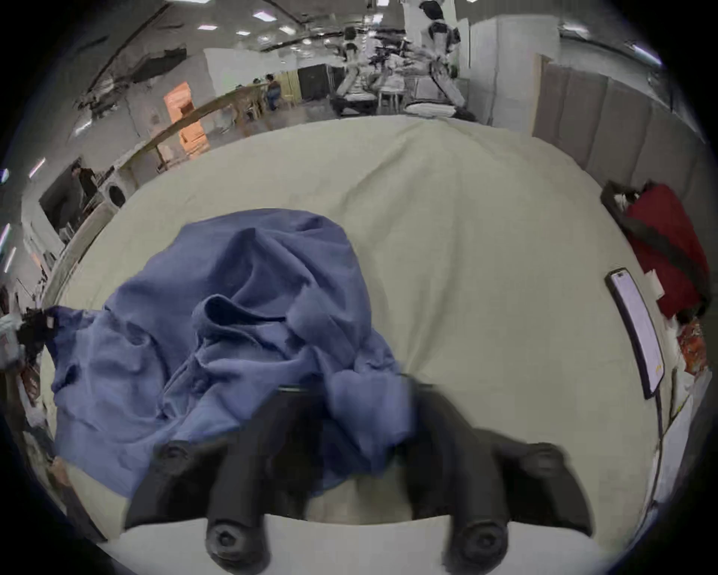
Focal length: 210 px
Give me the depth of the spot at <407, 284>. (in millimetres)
150 mm
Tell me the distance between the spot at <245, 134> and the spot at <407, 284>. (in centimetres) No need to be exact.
519 cm
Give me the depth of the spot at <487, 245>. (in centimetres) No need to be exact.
17 cm
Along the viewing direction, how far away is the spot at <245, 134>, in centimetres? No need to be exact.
334 cm
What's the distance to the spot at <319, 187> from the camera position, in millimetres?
243 mm
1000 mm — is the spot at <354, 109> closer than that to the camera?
Nope
